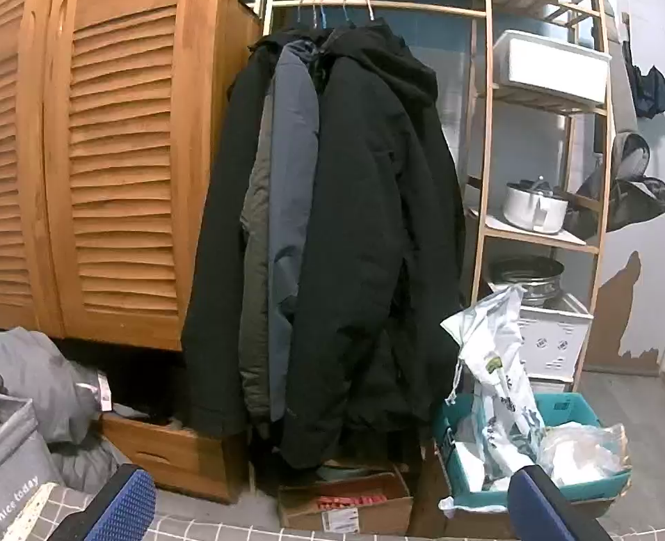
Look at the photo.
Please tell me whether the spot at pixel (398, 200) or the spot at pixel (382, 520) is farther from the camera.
the spot at pixel (382, 520)

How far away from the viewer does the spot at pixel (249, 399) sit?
70.7 cm

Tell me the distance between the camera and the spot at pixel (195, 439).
84.9 cm

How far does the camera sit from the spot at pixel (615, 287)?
157.6 cm

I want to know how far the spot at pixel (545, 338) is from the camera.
83.1 cm

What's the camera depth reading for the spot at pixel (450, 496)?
61.1 cm

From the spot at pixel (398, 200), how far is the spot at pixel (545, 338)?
46.1 cm

